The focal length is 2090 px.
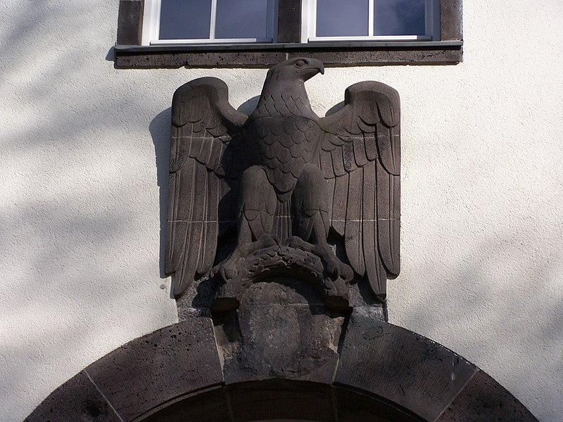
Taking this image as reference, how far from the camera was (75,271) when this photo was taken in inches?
424

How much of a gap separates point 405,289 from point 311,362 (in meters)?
0.67

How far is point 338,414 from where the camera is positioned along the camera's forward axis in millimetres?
10430

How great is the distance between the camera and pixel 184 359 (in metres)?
10.1

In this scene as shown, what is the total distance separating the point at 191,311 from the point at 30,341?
0.83m

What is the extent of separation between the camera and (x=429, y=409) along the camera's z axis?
969cm

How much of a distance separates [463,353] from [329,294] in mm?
703

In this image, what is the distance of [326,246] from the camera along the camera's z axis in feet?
33.8

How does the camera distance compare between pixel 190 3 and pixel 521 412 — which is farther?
pixel 190 3

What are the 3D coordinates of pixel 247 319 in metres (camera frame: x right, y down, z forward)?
(-0.17, 0.53, 10.23)

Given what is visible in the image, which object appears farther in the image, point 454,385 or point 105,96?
point 105,96

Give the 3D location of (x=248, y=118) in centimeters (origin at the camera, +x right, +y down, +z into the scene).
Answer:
(-17, -48, 1090)

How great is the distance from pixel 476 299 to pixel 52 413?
2138mm

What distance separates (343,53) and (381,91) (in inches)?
23.9

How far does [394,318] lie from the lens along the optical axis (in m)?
10.2

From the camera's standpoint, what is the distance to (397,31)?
1189cm

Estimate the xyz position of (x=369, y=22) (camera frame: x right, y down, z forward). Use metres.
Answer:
(0.51, -1.08, 11.99)

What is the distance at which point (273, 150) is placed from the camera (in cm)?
1060

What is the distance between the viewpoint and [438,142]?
11.0m

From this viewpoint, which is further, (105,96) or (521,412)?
(105,96)

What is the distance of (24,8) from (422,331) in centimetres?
339
